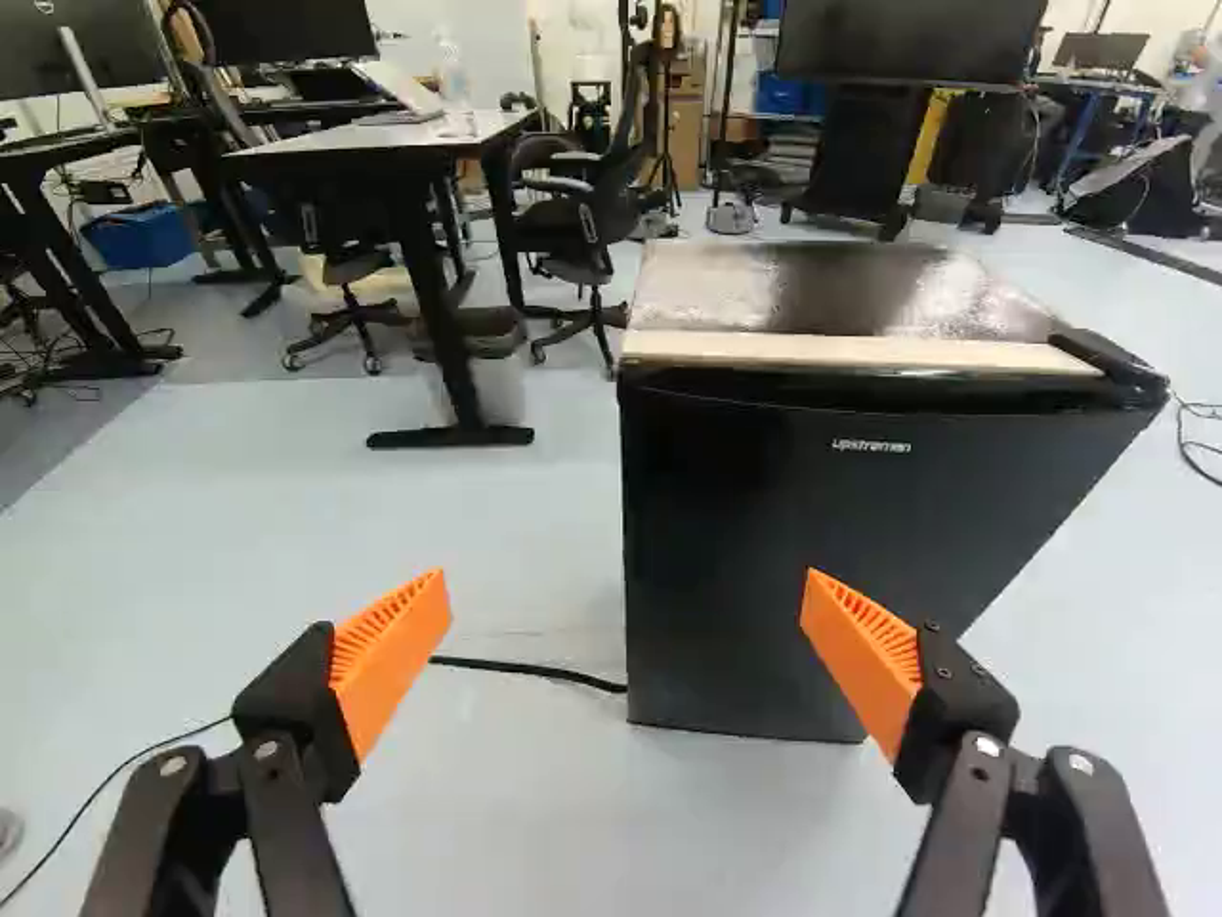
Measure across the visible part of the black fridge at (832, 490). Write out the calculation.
Real span ≈ 45.8 cm
Opposite edges: (620, 492), (1092, 488)
Span in the image = √((1092 - 620)² + (492 - 488)²) = 472 px
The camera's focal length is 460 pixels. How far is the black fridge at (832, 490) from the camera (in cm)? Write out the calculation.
Distance = focal length × real span / span in the image = 460 × 45.8 / 472 = 44.6 cm
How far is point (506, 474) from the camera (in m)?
1.427
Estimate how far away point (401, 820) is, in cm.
76.5
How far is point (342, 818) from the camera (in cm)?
76.3
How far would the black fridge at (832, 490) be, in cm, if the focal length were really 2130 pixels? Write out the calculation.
Distance = focal length × real span / span in the image = 2130 × 45.8 / 472 = 206.7 cm
